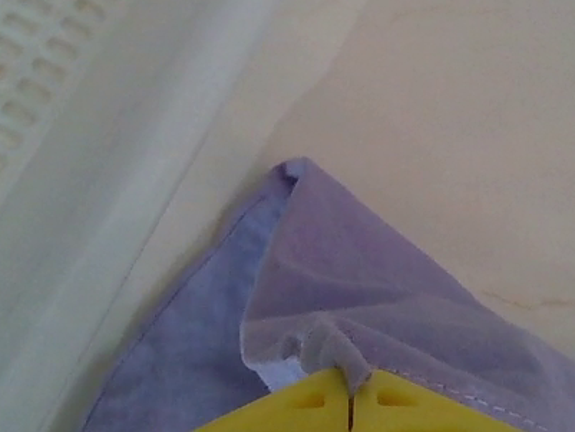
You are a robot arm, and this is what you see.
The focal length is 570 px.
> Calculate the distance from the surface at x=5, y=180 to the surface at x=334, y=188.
~12.3 cm
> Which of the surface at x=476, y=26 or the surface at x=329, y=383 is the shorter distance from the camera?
The surface at x=329, y=383
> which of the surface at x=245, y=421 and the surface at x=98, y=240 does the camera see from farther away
The surface at x=98, y=240
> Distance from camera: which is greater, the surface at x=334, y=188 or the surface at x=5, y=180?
The surface at x=334, y=188
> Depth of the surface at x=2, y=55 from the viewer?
~20.6 cm
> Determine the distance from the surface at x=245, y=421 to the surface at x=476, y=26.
~26.1 cm
